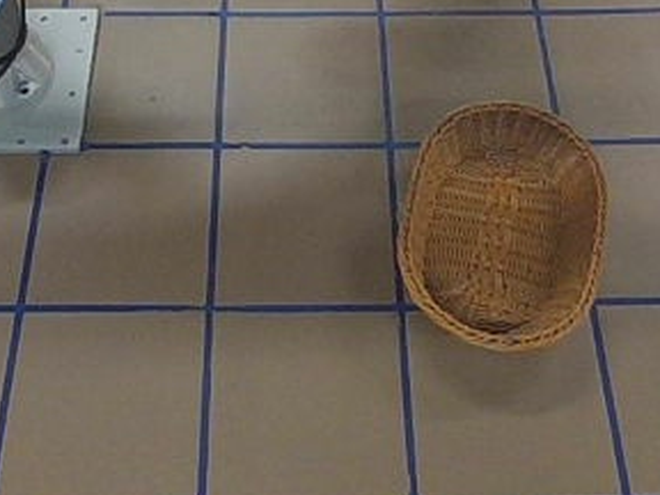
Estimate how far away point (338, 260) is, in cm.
109.5
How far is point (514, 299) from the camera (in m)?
1.050
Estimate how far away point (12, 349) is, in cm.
103.5
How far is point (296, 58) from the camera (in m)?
1.257
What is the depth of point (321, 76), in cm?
124.2
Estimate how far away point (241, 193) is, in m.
1.144
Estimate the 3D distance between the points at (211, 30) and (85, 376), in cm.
54.7
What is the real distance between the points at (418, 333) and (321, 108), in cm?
35.8
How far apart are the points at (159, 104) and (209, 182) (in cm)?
15.4
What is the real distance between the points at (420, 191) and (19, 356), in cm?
53.7
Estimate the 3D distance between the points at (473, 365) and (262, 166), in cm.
38.3
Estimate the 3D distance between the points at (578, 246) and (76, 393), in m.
0.635
